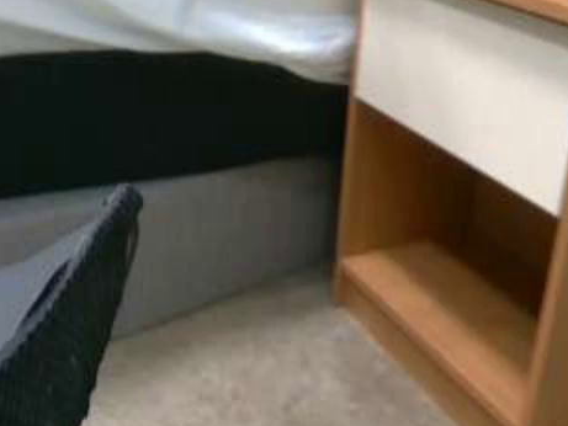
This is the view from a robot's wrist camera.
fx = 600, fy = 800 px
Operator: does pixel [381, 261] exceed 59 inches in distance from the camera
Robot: No.
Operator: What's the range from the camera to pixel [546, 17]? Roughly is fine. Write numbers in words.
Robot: Twenty-two inches.
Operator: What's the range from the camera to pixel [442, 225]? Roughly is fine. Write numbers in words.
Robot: Forty inches.
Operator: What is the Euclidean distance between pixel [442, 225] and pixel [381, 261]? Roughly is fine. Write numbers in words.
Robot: Six inches.
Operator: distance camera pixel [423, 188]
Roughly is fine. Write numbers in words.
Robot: Thirty-eight inches.
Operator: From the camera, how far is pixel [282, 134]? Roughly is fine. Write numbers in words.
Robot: Thirty-five inches.
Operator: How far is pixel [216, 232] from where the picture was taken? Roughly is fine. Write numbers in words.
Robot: Thirty-five inches.
